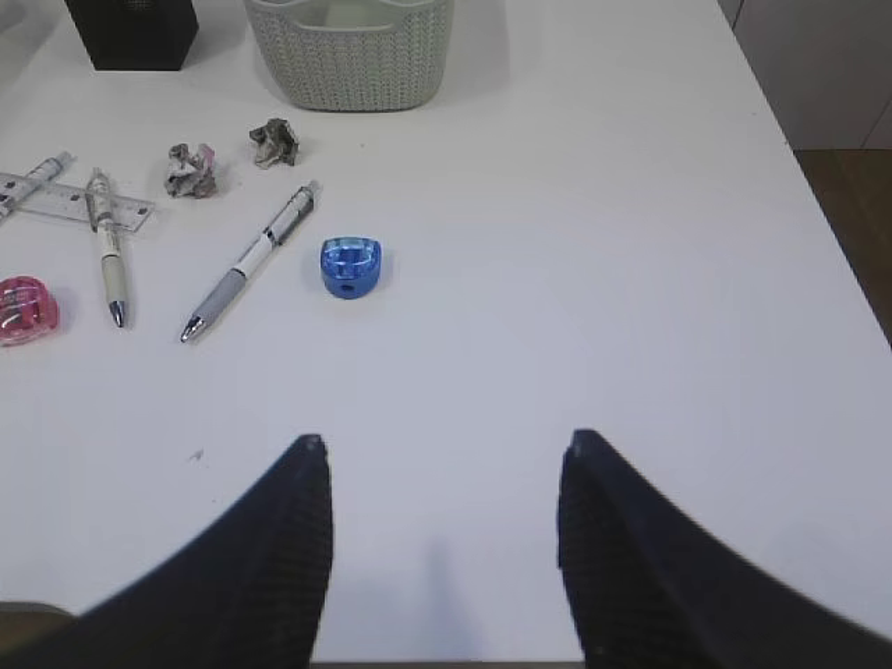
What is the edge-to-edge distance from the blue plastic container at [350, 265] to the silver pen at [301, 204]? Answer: roughly 35 mm
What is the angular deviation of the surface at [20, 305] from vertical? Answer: roughly 78°
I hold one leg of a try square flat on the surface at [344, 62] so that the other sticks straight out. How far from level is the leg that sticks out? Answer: roughly 9°
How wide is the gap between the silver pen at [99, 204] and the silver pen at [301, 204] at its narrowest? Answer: roughly 38 mm
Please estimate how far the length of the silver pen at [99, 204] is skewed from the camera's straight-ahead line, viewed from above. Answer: roughly 23°
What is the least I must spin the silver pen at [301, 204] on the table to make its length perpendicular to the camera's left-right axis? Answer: roughly 25°
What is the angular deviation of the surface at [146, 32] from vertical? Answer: roughly 0°
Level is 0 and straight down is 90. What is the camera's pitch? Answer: roughly 54°
